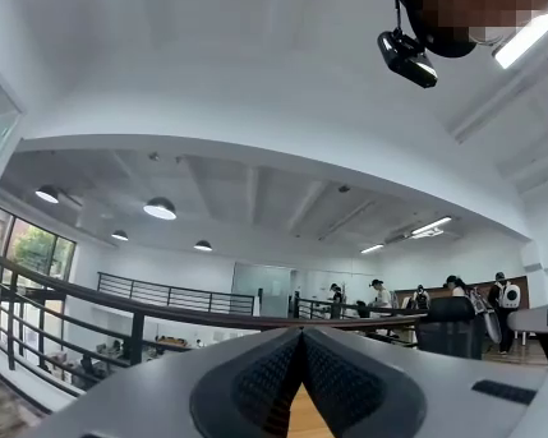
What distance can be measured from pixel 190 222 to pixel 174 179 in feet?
6.916

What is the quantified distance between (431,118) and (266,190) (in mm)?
3731

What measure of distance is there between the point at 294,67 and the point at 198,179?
3.347 m

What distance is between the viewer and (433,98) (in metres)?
1.895

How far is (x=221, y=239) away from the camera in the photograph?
6245 mm

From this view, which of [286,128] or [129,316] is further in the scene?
[129,316]

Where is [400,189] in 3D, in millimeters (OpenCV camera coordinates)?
(1145, -291, 1546)

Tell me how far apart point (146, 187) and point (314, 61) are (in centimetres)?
477.9

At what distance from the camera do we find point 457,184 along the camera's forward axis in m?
1.726

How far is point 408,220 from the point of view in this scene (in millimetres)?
4619

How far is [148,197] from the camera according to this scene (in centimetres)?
515.6

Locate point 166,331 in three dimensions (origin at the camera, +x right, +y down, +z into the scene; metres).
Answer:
(-3.309, 3.272, 4.969)

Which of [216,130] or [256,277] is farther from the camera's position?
[256,277]

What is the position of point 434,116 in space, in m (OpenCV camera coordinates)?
(2.267, -1.562, 2.097)

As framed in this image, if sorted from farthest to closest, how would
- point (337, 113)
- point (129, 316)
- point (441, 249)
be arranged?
point (129, 316) > point (441, 249) > point (337, 113)

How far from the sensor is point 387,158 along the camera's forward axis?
1.583 meters

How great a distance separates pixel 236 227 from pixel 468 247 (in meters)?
6.835

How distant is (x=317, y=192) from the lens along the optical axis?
4.422 meters

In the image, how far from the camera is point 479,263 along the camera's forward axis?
10.035 feet

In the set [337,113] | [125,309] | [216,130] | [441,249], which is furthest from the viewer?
[441,249]

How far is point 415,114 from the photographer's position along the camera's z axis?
206.0 centimetres

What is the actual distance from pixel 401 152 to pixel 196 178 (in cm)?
409.4

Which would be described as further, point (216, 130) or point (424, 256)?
point (424, 256)
